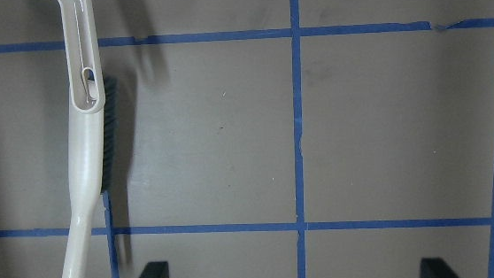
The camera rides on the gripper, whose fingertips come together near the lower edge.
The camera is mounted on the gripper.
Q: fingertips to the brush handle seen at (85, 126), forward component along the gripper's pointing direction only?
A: 11.3 in
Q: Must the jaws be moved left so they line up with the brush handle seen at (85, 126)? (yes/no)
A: yes
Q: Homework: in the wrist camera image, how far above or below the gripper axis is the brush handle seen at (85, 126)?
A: up: 0.9 in
